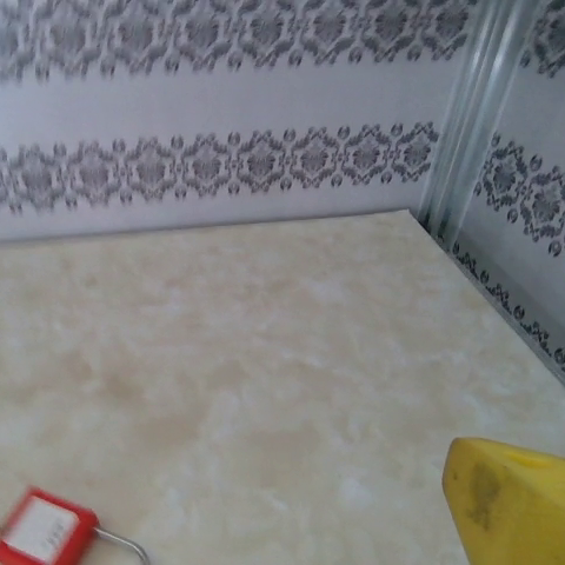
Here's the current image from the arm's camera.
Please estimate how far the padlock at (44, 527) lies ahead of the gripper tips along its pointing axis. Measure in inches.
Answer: 4.1
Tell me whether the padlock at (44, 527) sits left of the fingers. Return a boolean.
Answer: true
